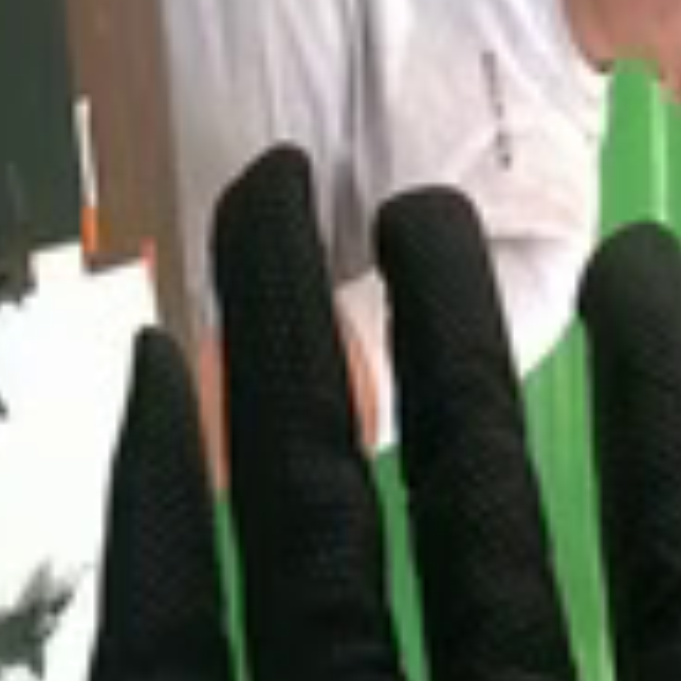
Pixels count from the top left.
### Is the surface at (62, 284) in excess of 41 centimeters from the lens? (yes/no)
no

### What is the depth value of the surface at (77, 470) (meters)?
0.317 meters

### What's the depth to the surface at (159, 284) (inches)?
16.7 inches

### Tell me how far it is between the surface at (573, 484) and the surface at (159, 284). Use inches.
38.3 inches

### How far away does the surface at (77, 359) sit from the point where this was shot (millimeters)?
326 millimeters

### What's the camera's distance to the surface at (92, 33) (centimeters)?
36.6 centimeters

